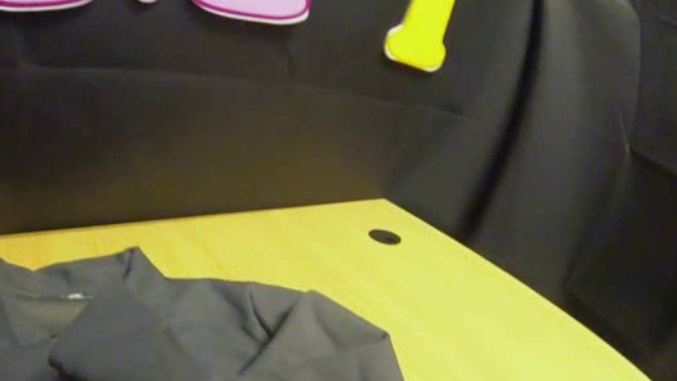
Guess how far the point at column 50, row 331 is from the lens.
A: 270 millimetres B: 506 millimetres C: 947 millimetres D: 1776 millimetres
A

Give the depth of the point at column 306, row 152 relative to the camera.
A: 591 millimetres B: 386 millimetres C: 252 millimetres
A

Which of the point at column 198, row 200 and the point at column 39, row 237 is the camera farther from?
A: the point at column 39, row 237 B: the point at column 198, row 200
B

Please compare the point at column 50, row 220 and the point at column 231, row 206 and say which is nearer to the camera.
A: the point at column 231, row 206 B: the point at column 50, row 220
B

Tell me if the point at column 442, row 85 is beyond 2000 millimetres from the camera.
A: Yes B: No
B

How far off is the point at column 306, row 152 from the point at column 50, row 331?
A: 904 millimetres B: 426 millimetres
B

